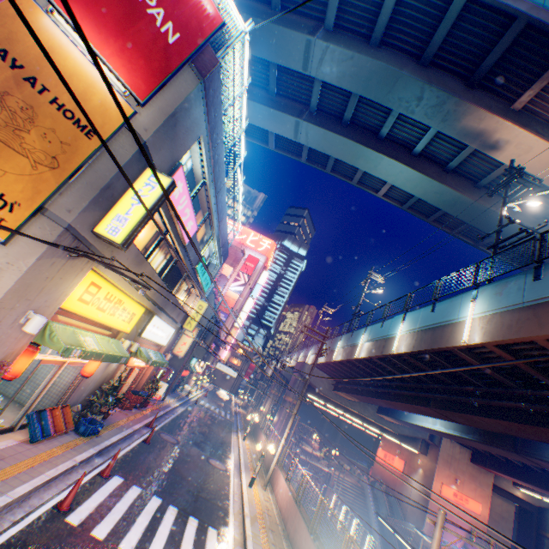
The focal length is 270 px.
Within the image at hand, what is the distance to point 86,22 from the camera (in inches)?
245

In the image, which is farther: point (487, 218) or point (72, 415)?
point (487, 218)

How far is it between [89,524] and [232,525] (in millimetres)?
5553

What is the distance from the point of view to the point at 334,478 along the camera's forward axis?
31.1 metres

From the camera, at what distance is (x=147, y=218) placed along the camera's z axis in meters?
7.77

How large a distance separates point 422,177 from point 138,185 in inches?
806

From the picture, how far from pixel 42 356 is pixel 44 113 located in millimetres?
6741

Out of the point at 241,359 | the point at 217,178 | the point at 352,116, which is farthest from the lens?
the point at 241,359

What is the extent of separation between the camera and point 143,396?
17.8 metres

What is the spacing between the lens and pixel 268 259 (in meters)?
61.3

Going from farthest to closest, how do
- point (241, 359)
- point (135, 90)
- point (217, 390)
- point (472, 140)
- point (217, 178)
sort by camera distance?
point (241, 359), point (217, 390), point (472, 140), point (217, 178), point (135, 90)

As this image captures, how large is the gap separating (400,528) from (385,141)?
127ft

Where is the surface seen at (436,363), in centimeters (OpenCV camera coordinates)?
(827, 454, 1405)

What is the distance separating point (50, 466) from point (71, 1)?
39.2 ft

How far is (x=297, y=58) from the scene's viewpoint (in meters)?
17.7

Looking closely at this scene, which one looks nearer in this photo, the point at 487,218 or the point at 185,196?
the point at 185,196

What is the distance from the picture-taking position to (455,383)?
14500 millimetres

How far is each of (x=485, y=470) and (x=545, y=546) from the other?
31.5 feet

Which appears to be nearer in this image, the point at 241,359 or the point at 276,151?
the point at 276,151

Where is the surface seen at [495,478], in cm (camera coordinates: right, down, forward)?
(2442, 2252, 3034)

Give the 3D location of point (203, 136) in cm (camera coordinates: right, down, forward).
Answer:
(-267, -519, 1035)

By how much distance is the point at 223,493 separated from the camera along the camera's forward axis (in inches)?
497

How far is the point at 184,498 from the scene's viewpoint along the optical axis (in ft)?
34.4
